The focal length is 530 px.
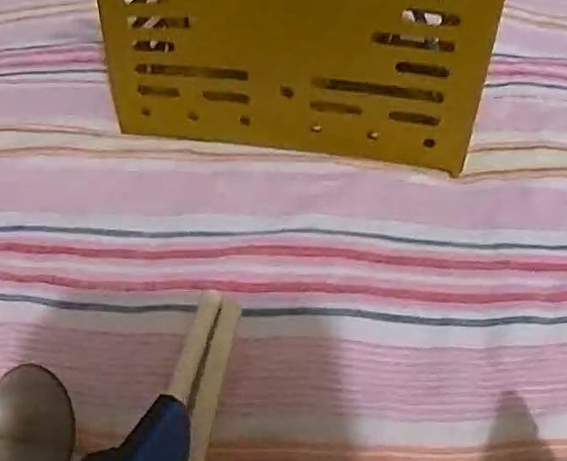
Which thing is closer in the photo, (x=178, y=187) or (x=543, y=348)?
(x=543, y=348)

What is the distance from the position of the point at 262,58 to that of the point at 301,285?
86mm

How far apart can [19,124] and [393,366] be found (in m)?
0.205

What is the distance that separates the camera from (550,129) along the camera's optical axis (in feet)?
0.714

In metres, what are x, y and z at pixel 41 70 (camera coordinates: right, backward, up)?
(-0.139, -0.267, 0.089)

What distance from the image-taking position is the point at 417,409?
0.133 metres

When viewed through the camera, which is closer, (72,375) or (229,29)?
(72,375)

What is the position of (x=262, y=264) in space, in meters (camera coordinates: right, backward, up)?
(-0.007, -0.168, -0.011)

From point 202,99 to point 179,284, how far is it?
0.082 metres

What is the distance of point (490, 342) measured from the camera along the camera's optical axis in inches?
5.72

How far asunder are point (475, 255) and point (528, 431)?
64 millimetres

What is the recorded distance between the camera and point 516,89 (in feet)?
0.793

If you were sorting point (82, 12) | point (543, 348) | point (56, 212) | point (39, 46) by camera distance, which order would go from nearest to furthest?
point (543, 348) < point (56, 212) < point (39, 46) < point (82, 12)

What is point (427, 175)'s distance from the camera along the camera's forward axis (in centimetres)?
20.0

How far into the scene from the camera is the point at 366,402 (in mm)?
136

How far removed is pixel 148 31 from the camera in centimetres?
19.1

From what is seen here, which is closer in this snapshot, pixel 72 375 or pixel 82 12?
pixel 72 375

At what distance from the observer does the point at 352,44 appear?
178 mm

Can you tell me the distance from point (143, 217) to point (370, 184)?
0.274 ft

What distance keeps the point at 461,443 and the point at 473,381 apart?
0.020 m

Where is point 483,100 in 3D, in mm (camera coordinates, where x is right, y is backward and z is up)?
(94, -236, 63)

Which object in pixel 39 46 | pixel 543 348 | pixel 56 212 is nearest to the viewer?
pixel 543 348

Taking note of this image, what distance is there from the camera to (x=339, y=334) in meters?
0.150
